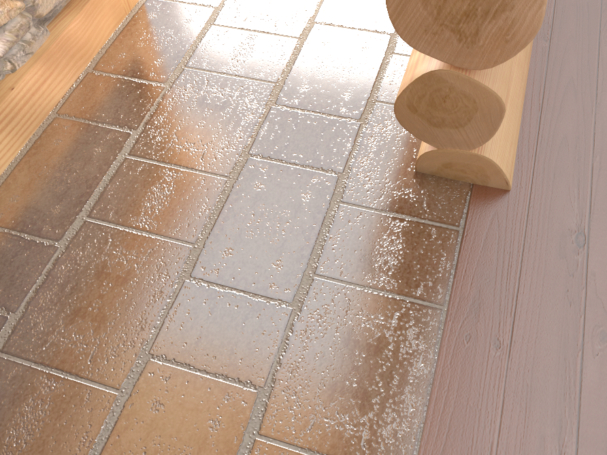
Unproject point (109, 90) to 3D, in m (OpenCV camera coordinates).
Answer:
(-0.79, -0.56, 2.45)

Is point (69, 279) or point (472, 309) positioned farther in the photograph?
point (69, 279)

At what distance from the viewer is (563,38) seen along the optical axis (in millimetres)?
2510

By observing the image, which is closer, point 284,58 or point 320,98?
point 320,98

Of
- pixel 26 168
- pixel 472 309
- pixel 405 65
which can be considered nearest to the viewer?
pixel 472 309

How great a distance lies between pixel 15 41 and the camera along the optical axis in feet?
7.15

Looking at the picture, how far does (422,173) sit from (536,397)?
2.73 feet

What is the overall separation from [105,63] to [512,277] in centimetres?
184

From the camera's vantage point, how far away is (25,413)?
1672 millimetres

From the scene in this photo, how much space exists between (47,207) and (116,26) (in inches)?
40.1

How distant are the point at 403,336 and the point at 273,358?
38cm

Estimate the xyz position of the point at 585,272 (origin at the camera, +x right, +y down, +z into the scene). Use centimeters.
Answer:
(86, 14, 186)

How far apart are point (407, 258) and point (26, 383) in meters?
1.19

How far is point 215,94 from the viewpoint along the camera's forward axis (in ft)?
7.90

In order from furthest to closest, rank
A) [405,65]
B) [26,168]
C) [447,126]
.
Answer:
[405,65]
[26,168]
[447,126]

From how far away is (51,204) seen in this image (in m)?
2.11

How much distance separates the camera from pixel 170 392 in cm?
169

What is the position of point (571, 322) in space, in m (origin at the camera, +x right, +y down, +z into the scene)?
(0.78, 0.27, 1.76)

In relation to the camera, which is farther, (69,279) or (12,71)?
(12,71)

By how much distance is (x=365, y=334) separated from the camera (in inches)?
69.6

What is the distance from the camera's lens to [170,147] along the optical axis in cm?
224

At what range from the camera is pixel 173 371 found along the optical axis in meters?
1.73

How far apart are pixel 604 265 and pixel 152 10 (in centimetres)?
217
